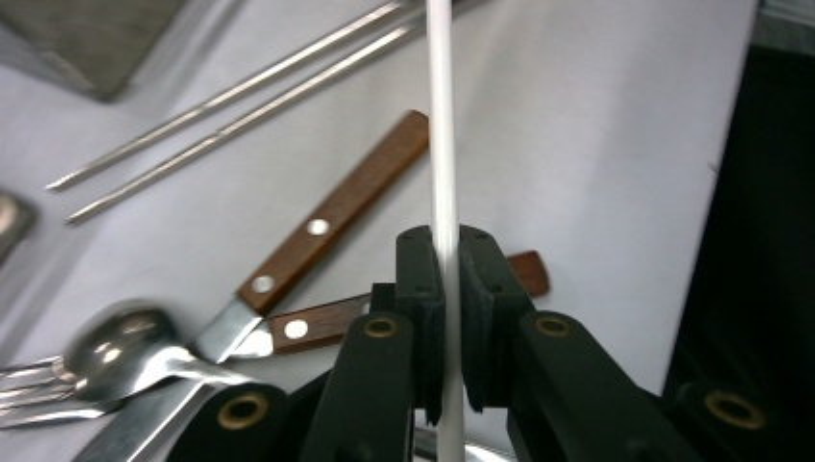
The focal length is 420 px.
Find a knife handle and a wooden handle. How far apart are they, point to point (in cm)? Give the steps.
Knife handle: pixel (396, 151), depth ≈ 15.9 cm
Wooden handle: pixel (327, 320), depth ≈ 14.1 cm
Difference in the image plane ≈ 6.5 cm
Depth difference = 15.9 - 14.1 = 1.8 cm
Distance = sqrt(difference in the image plane^2 + depth difference^2) = sqrt(6.5^2 + 1.8^2) = 6.7 cm
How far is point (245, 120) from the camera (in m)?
0.176
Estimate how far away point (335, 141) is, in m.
0.173
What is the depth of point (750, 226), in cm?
16.6
